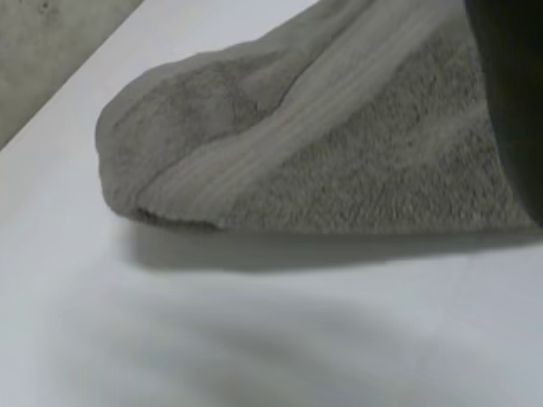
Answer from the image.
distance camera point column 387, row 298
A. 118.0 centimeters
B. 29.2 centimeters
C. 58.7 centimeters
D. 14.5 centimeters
B
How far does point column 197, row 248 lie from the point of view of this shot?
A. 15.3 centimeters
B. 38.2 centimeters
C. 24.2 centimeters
B
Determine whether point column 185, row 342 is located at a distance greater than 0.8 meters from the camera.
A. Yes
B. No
B
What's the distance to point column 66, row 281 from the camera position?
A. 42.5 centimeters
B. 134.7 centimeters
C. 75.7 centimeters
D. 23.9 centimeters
A
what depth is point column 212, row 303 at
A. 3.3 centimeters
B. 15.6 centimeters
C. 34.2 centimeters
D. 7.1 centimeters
C
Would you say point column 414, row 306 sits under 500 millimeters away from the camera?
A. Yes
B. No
A
